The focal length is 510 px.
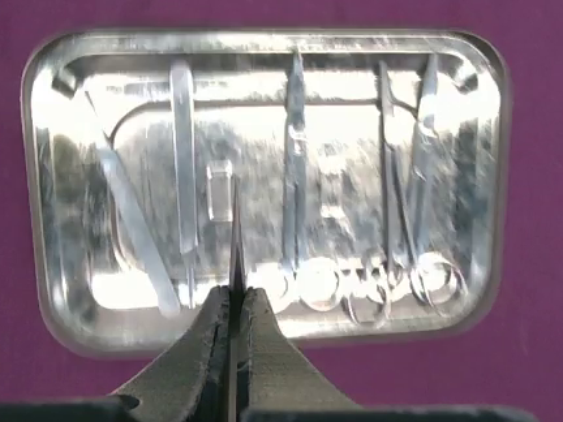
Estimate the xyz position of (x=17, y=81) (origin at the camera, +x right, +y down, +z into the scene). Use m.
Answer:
(-0.127, -0.063, 0.240)

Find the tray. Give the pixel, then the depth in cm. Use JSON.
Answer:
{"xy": [471, 89], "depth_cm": 27.0}

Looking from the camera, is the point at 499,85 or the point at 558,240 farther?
the point at 558,240

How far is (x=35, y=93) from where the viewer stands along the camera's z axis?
0.241m

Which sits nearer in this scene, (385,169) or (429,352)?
(385,169)

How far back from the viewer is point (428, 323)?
0.945ft

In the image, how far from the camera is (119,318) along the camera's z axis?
0.264m

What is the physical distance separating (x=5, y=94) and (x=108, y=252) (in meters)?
0.091

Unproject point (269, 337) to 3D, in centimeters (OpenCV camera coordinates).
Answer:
(-0.3, 2.6, 10.3)

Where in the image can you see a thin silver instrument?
(236,245)

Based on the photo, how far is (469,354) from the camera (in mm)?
297

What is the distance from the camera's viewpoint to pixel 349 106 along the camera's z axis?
26.4 centimetres

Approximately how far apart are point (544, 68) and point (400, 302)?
149 millimetres

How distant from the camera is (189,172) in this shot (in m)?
0.258

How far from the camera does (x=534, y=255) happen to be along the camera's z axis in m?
0.293

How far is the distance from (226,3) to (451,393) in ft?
0.824

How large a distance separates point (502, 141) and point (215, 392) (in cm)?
24.7

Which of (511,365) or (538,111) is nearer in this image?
(538,111)

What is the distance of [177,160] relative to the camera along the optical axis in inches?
10.08
